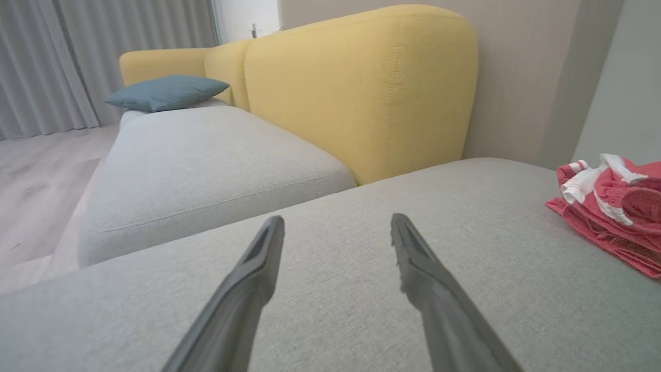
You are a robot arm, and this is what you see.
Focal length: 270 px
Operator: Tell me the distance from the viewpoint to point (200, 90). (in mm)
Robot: 1501 millimetres or so.
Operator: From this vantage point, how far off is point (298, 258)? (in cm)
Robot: 28.3 centimetres, roughly.
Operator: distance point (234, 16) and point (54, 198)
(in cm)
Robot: 194.6 centimetres or so.
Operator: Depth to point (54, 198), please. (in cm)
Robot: Depth: 131.6 centimetres.
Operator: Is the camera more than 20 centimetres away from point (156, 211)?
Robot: yes
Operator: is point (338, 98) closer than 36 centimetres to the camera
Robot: no
